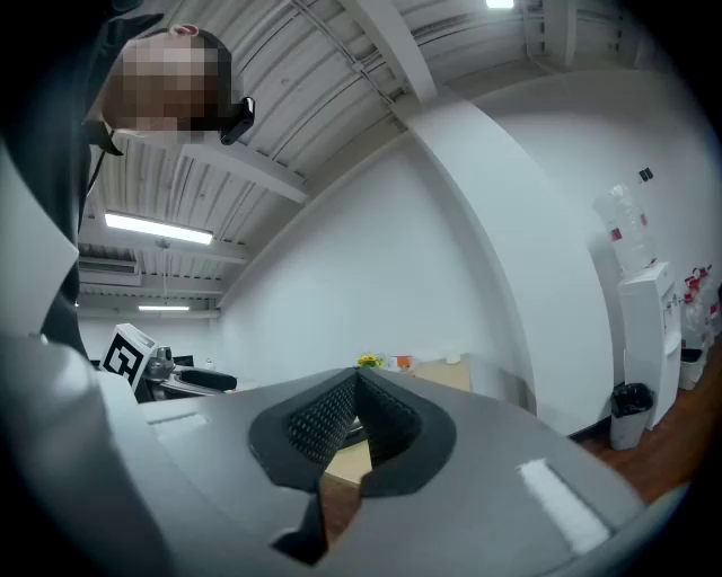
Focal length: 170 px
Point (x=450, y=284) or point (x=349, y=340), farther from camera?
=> point (x=349, y=340)
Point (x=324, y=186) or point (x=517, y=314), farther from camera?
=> point (x=324, y=186)
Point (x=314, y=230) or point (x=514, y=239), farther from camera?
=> point (x=314, y=230)
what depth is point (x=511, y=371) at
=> 80.1 cm
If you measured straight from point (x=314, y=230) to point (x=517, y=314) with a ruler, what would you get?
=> 194.2 cm
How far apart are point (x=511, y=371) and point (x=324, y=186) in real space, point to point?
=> 230.5 cm
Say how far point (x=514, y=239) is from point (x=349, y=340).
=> 140.9 cm
